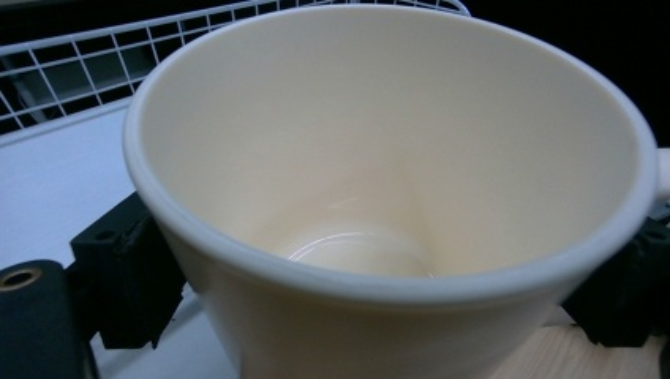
(1) Please report the distance between the lens and the point at [98, 188].
[1] 0.182 metres
[2] 0.104 metres
[3] 0.319 metres
[4] 0.059 metres
Solution: [1] 0.182 metres
(2) Could you estimate how far the point at [82, 188] is from the camera?
[1] 0.089 metres
[2] 0.181 metres
Solution: [2] 0.181 metres
(3) Which is the far one, the point at [21, 155] or the point at [533, 351]?
[1] the point at [533, 351]
[2] the point at [21, 155]
Solution: [1] the point at [533, 351]
(4) which one closer to camera, the point at [114, 142] or the point at [620, 363]?
[1] the point at [620, 363]
[2] the point at [114, 142]
Solution: [2] the point at [114, 142]
(5) How far are the point at [82, 188] and the point at [620, 363] from each other?
[1] 0.835 metres
[2] 0.452 metres
Solution: [2] 0.452 metres
(6) For the log: distance between the point at [98, 188] and the point at [214, 343]?
[1] 0.190 metres
[2] 0.117 metres
Solution: [1] 0.190 metres
